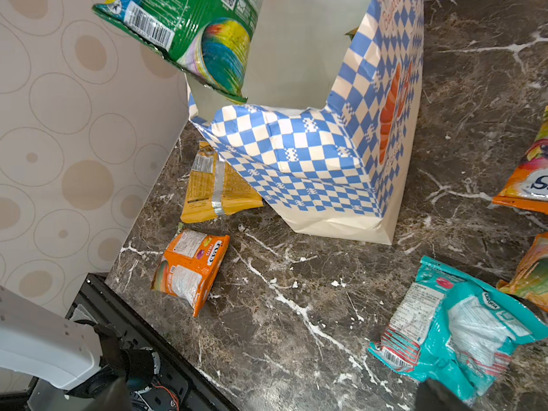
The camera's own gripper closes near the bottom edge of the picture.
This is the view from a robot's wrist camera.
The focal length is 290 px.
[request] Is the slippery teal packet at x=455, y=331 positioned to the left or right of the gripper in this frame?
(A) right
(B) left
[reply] A
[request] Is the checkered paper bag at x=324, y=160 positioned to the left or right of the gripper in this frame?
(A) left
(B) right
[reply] B
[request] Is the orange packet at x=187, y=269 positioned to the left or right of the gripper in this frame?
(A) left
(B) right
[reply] A
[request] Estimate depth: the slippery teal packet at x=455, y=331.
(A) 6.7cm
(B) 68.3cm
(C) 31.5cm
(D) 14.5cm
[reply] C
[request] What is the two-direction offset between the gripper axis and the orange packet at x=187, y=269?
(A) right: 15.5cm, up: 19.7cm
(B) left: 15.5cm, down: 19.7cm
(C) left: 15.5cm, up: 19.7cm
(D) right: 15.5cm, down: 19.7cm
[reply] B
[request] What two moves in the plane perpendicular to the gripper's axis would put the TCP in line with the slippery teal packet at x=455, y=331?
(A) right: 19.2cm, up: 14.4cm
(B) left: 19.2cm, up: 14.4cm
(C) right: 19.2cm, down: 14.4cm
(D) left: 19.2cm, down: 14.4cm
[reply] C
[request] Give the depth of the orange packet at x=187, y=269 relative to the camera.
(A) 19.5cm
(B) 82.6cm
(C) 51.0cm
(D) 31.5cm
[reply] C
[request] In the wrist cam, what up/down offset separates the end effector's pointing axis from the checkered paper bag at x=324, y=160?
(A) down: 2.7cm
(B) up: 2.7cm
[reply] B
